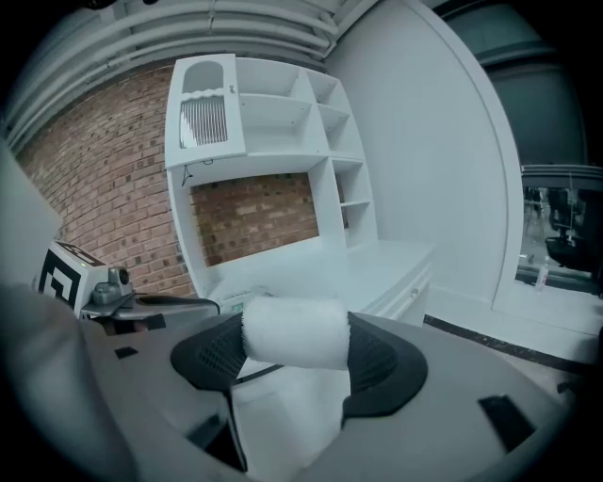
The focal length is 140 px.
**What depth does the camera see the surface at x=399, y=187 at, in m?**
0.824

**Need to know the nearer one: the surface at x=316, y=136 or the surface at x=275, y=205.**
surface at x=316, y=136

**Could you work out the distance between the surface at x=313, y=110 and the surface at x=355, y=190, in m?**
0.525

**I'm trying to tell which is farther from the camera, the surface at x=313, y=110 or the surface at x=357, y=143.**
surface at x=357, y=143

**I'm checking: the surface at x=168, y=236 further than 1.2 meters from the camera?**
No

**What's the camera depth reading for the surface at x=355, y=190, in m?**
0.843

**how far apart the surface at x=168, y=236 and the surface at x=316, y=136
(Unit: m)**
0.936

